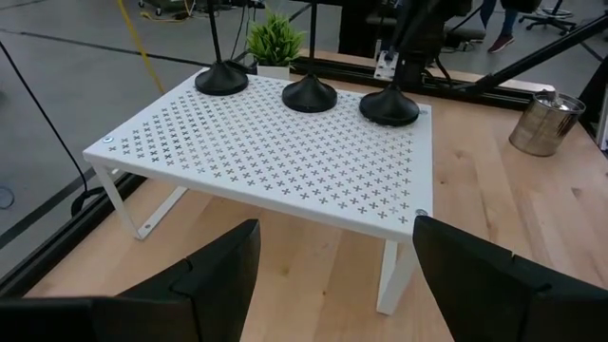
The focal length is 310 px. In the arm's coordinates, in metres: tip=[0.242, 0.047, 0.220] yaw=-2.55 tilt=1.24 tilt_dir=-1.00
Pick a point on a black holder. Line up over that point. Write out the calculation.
Black holder: at (309, 96)
Where the gripper would land: below the image
Gap right in the image ≈ -0.003 m
Gap up in the image ≈ 0.264 m
Image right, in the arm's axes = (cos(yaw), sin(yaw)) = (cos(-2.55), sin(-2.55)) = (-0.830, -0.558)
Image up, in the arm's axes = (-sin(yaw), cos(yaw)) = (0.558, -0.830)
Move = gap right × image right + gap up × image up = -0.003 × (-0.830, -0.558) + 0.264 × (0.558, -0.830) = (0.150, -0.217) m
Goal = tip + move = (0.242, 0.047) + (0.150, -0.217) = (0.392, -0.170) m
Length of the move = √(0.150² + (-0.217)²) = 0.264 m
Already lined up (within 0.02 m)? 0.264 ≥ 0.02, so no
